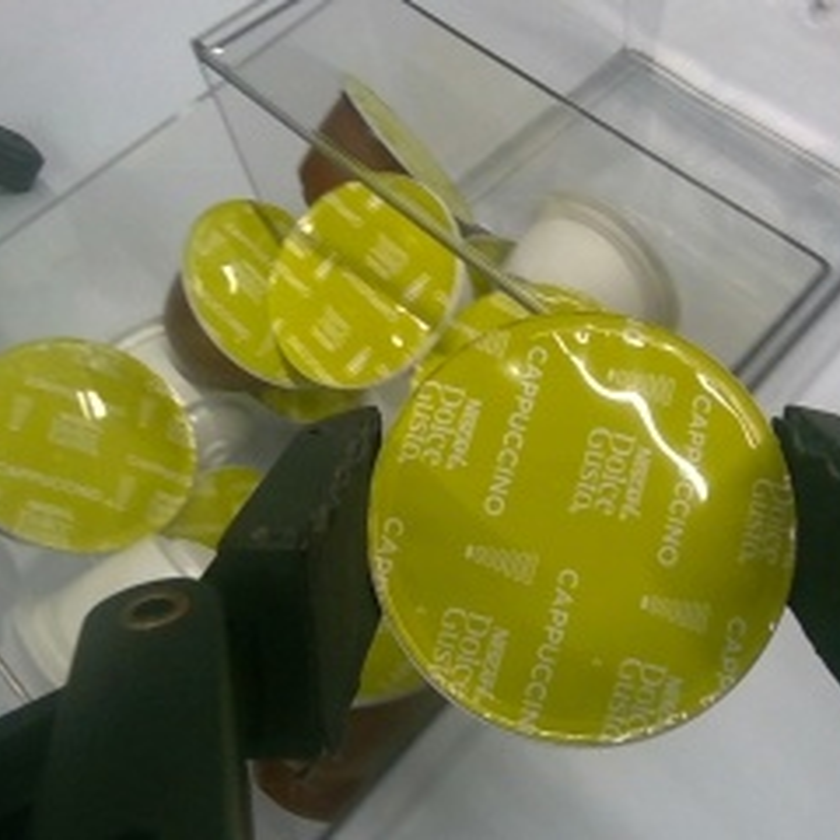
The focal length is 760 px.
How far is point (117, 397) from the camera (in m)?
0.183
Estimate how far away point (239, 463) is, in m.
0.204
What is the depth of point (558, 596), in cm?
8.3
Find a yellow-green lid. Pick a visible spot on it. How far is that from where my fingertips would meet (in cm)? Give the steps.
Where the fingertips would meet: pixel (573, 463), depth ≈ 11.2 cm
Yellow-green lid: pixel (582, 491), depth ≈ 8.6 cm
Ahead = object depth - fingertip depth = 8.6 - 11.2 = -2.6 cm
Right of the fingertips ≈ -0.1 cm
Down from the fingertips ≈ 0.2 cm
Distance = √(ahead² + right² + down²) = √((-2.6)² + (-0.1)² + 0.2²) = 2.6 cm
